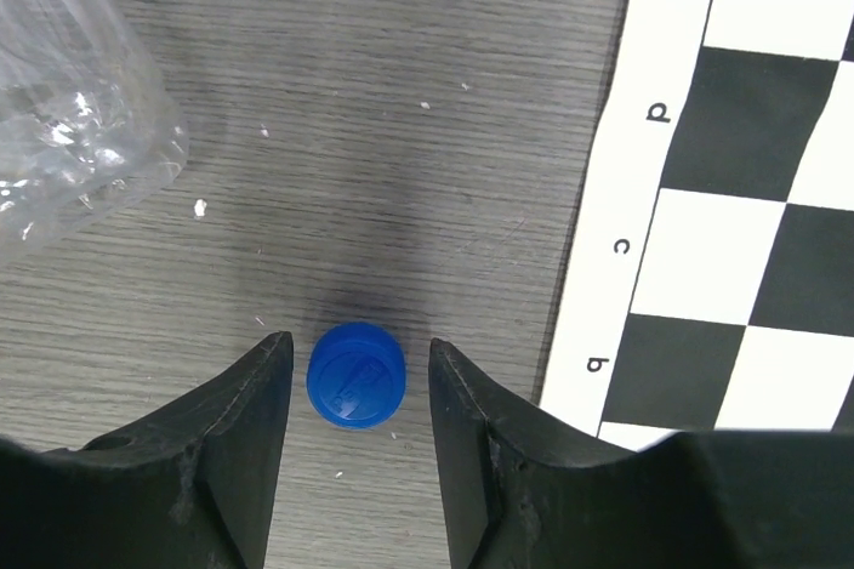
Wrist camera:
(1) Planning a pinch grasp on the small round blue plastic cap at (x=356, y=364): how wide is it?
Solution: Roughly 0.027 m.
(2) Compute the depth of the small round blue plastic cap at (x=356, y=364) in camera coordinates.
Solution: Roughly 0.141 m.
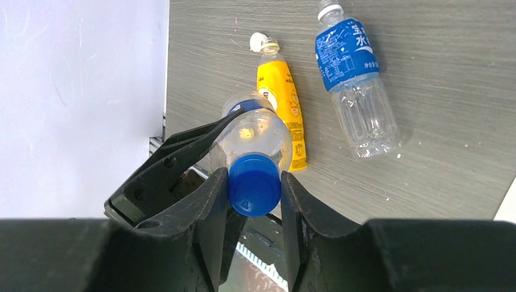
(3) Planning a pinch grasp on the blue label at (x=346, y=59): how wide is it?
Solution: Roughly 0.062 m.
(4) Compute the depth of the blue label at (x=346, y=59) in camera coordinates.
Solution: Roughly 0.307 m.
